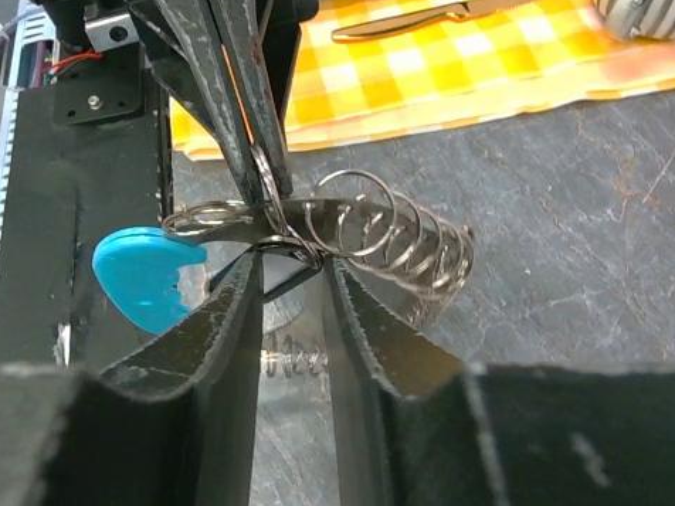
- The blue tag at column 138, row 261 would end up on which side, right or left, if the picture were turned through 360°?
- Left.
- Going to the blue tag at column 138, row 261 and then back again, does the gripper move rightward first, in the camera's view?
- No.
